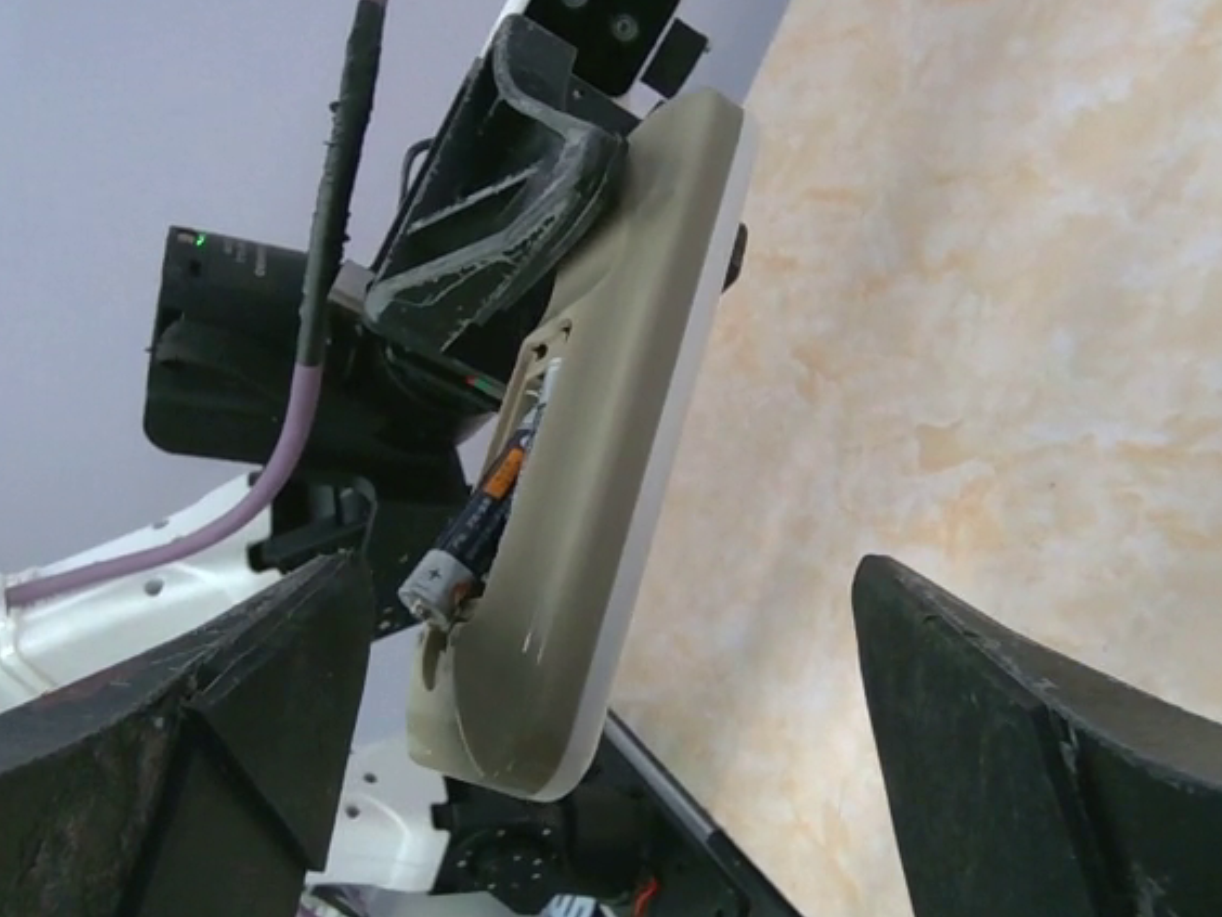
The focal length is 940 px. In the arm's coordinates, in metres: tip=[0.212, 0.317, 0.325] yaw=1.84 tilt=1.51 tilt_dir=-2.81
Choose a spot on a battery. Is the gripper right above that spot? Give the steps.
Battery: at (436, 590)
Where the gripper would land: (606, 575)
Error right in the picture ≈ -0.025 m
Error up in the picture ≈ 0.002 m
Picture right, in the arm's axes = (cos(yaw), sin(yaw)) = (cos(1.84), sin(1.84)) = (-0.266, 0.964)
Picture up, in the arm's axes = (-sin(yaw), cos(yaw)) = (-0.964, -0.266)
Move = error right * picture right + error up * picture up = -0.025 * (-0.266, 0.964) + 0.002 * (-0.964, -0.266) = (0.005, -0.025) m
New position = tip + move = (0.212, 0.317) + (0.005, -0.025) = (0.217, 0.292) m
Length of the move = sqrt(0.005^2 + (-0.025)^2) = 0.025 m
Lined up (within 0.02 m)? 0.025 >= 0.02, so no
